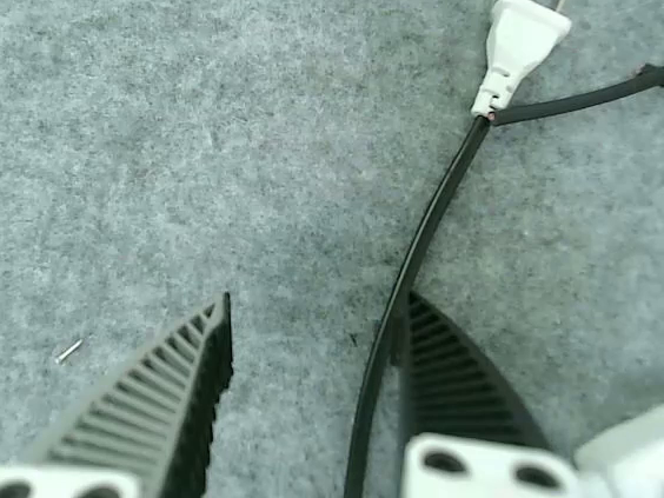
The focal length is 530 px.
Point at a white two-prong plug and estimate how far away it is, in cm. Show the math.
Location: (526, 30)
Edge pixels: (492, 25), (538, 63)
Size in the image = √((538 − 492)² + (63 − 25)²) = 60 px
True size ≈ 1.9 cm
Distance = focal length × true size / size in the image = 530 × 1.9 / 60 = 16.8 cm
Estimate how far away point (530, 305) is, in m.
0.168
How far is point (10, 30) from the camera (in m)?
0.175
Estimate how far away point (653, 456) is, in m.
0.145
